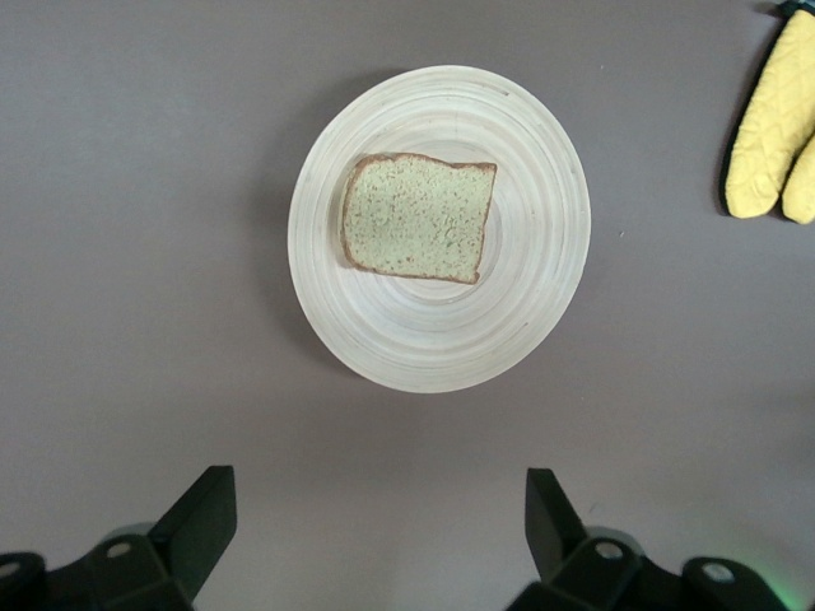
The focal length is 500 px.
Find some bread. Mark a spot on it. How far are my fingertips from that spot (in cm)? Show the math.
Where the fingertips would meet: at (380, 497), depth ≈ 16.4 cm
Bread: at (414, 209), depth ≈ 44.2 cm
Ahead = object depth - fingertip depth = 44.2 - 16.4 = 27.8 cm
Right of the fingertips ≈ 1.3 cm
Down from the fingertips ≈ -15.3 cm
Straight-line distance = √(ahead² + right² + down²) = √(27.8² + 1.3² + (-15.3)²) = 31.8 cm
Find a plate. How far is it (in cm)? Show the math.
Location: (417, 336)
Edges: (325, 342), (552, 115)
Size in pixels = √((552 - 325)² + (342 - 115)²) = 321 px
Real size ≈ 29.4 cm
Distance from the camera = focal length × real size / size in pixels = 500 × 29.4 / 321 = 45.8 cm
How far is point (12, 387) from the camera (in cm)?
40.8
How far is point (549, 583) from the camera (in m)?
0.09
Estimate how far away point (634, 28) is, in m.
0.51
